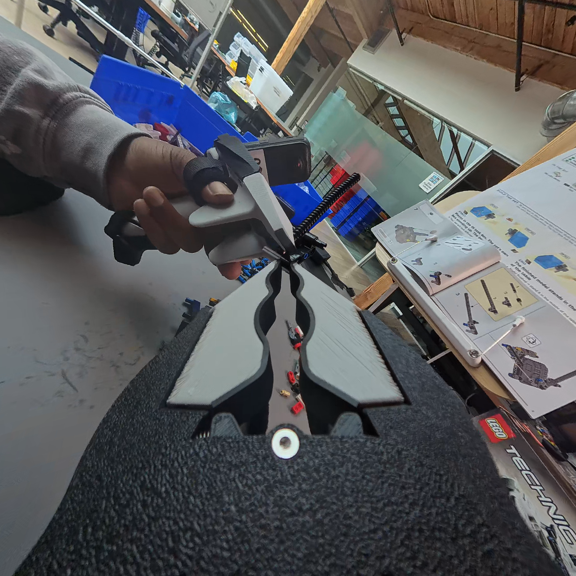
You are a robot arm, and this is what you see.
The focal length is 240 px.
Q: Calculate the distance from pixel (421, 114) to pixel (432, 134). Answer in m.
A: roughly 0.491 metres
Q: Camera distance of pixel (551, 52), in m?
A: roughly 3.009 metres
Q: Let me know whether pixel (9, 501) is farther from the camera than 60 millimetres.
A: yes
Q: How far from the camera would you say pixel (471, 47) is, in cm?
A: roughly 361.7 centimetres
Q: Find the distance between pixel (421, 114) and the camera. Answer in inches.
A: roughly 161.7 inches
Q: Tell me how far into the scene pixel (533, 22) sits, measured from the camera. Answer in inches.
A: roughly 114.7 inches
